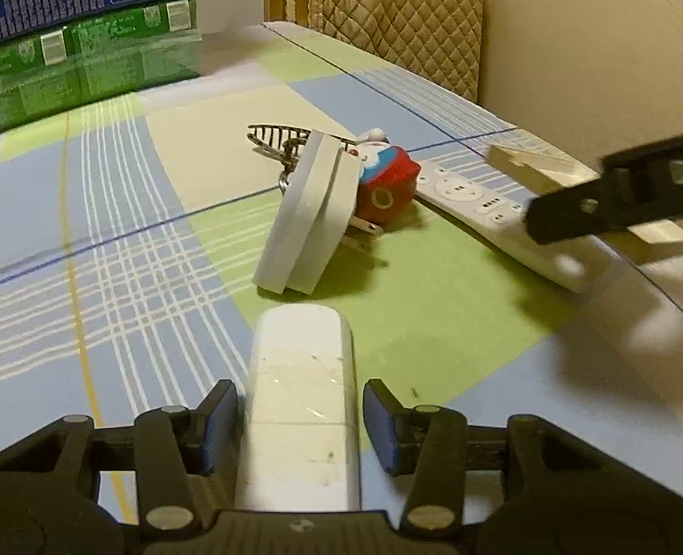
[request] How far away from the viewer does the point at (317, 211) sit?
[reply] around 17.4 centimetres
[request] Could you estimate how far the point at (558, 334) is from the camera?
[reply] around 20.2 centimetres
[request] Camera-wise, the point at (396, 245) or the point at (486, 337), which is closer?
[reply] the point at (486, 337)
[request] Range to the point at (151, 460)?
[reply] around 7.4 centimetres
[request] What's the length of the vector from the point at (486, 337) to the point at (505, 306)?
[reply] around 2.6 centimetres
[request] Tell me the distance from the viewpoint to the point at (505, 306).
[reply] around 21.4 centimetres
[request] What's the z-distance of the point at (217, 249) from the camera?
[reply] around 23.4 centimetres
